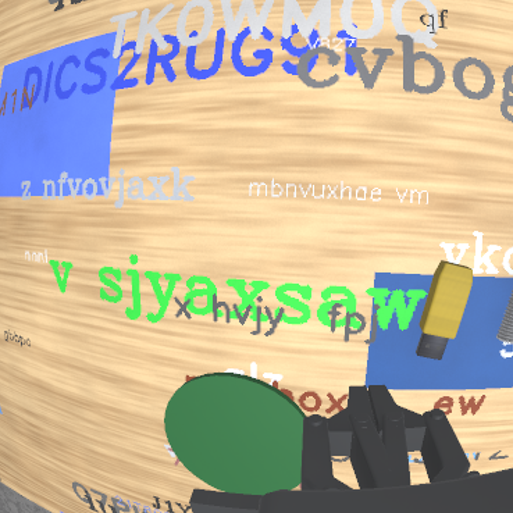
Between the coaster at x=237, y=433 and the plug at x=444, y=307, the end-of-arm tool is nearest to the plug.
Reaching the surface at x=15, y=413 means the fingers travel 25.6 centimeters to the left, 8.7 centimeters down and 5.0 centimeters forward.
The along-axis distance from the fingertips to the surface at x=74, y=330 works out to 4.7 centimeters.
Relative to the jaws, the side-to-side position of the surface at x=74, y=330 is 16.2 centimeters to the left.
